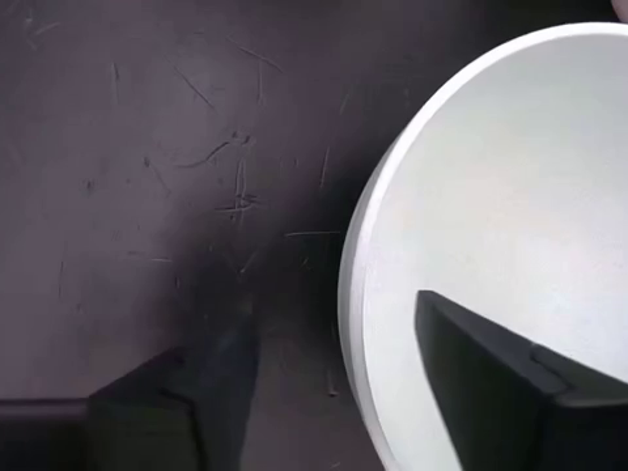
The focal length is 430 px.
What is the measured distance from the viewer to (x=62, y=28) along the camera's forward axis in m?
0.162

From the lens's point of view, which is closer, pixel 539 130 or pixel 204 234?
pixel 539 130

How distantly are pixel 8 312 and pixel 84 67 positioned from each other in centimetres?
9.9

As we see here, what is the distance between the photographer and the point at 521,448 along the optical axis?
0.065m

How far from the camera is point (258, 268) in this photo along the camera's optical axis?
0.583 feet

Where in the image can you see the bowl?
(534, 196)

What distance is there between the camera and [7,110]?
0.513 feet

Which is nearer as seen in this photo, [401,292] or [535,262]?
[401,292]

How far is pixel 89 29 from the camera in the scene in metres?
0.164

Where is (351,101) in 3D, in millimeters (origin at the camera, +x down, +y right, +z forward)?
(-60, 17, 190)

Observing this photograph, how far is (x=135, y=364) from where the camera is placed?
0.539 ft

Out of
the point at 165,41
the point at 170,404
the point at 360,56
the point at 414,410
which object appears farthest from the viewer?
the point at 360,56

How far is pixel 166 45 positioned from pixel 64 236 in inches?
3.42

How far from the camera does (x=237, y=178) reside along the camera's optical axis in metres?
0.177

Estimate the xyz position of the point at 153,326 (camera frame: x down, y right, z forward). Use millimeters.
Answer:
(36, -64, 167)

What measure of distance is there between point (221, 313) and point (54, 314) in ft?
0.209

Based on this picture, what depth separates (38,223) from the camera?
158mm

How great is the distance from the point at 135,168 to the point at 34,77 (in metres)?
0.050
